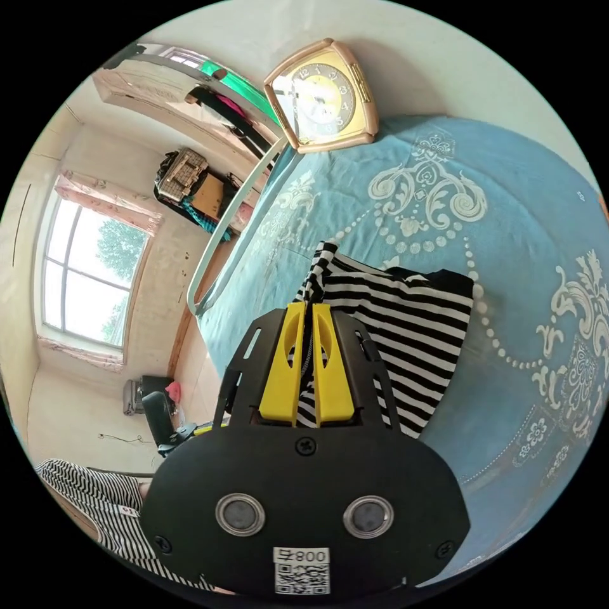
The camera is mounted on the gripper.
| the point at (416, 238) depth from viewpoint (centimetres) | 28 |
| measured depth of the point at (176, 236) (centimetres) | 234 |
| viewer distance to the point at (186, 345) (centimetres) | 302 |
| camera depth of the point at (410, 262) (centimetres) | 28 |
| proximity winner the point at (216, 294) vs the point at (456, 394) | point at (456, 394) |
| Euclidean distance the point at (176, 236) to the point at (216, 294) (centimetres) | 263 |
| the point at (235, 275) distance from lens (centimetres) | 68 |
